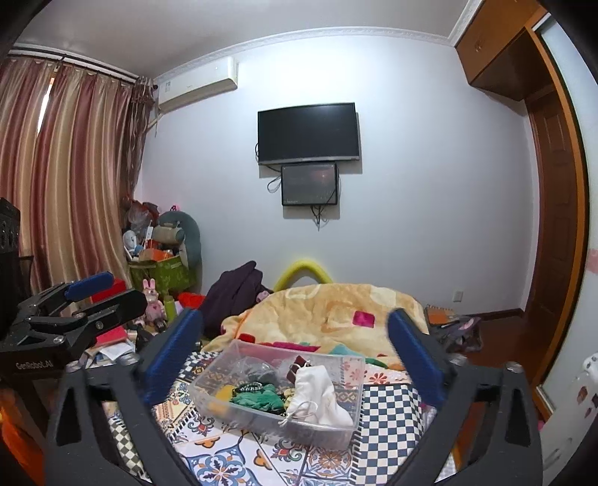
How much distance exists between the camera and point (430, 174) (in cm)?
140.2

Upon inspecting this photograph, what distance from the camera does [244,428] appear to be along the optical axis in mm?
279

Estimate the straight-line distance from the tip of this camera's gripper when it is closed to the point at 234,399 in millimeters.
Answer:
257

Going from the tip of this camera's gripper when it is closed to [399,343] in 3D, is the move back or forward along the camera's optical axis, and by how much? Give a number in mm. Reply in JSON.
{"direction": "back", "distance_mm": 28}

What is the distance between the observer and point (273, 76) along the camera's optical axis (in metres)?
1.51

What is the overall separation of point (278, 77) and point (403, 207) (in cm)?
141.5

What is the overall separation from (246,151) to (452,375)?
185.7cm

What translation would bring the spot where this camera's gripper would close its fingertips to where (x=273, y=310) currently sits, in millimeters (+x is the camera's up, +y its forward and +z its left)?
(-224, 811, 77)

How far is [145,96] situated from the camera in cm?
162.1

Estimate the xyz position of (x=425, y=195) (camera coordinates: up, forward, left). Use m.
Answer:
(0.382, 1.441, -0.966)

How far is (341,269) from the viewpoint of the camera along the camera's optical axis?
1689 mm

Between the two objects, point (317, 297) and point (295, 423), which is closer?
point (295, 423)

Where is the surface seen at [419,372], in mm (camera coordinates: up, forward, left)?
(-55, 80, -56)

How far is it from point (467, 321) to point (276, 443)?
1.52 meters

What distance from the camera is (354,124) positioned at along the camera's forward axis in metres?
1.41

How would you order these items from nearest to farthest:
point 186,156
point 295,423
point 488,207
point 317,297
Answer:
1. point 295,423
2. point 317,297
3. point 488,207
4. point 186,156

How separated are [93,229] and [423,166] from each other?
2572 millimetres

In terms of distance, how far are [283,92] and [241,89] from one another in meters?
0.38

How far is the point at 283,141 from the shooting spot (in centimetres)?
153.9

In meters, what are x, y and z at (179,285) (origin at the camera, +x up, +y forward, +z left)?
(-0.298, 1.689, 0.906)

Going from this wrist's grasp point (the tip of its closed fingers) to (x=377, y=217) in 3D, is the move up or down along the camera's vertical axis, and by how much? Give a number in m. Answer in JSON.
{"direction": "up", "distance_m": 0.259}

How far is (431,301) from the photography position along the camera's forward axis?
156.9cm

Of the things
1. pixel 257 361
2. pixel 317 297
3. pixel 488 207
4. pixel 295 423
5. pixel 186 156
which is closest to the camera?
pixel 295 423

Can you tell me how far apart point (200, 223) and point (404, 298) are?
166.7 centimetres

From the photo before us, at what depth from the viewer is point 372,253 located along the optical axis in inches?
63.55

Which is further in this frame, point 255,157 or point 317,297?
point 255,157

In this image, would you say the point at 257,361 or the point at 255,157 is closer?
the point at 257,361
